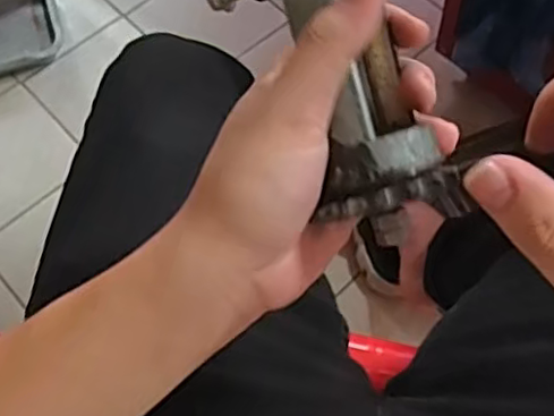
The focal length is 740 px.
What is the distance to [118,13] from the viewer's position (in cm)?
120.9

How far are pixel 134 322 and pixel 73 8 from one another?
3.365ft

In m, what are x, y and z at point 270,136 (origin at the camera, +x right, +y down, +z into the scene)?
(-0.001, -0.024, 0.247)

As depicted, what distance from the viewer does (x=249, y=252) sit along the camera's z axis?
262 millimetres

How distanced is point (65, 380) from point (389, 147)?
0.14 metres

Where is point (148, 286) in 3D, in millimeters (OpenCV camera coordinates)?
(-44, 26, 265)

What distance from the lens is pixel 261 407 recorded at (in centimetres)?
42.5

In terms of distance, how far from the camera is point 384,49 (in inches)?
11.39

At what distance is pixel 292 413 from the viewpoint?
0.43m

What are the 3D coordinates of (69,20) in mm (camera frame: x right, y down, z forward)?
(-326, -301, 1181)

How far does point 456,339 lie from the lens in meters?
0.51

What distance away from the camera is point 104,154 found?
22.39 inches

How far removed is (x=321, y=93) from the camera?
0.805 feet

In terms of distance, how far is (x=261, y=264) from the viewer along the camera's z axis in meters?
0.27
